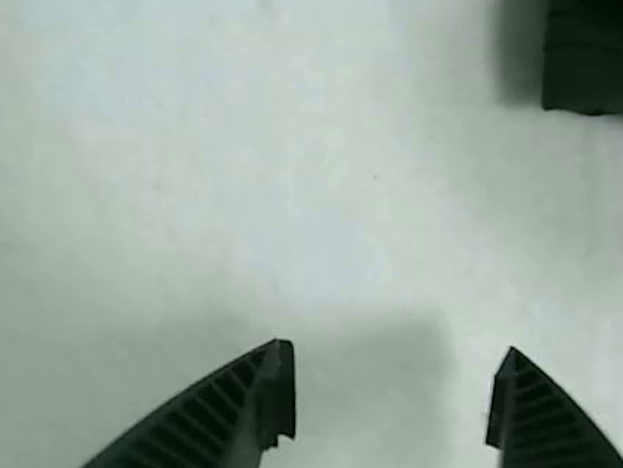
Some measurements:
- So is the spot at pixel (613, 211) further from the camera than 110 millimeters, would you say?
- Yes
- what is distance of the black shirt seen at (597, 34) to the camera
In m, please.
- About 0.128 meters
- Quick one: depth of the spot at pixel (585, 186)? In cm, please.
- About 14.1 centimeters
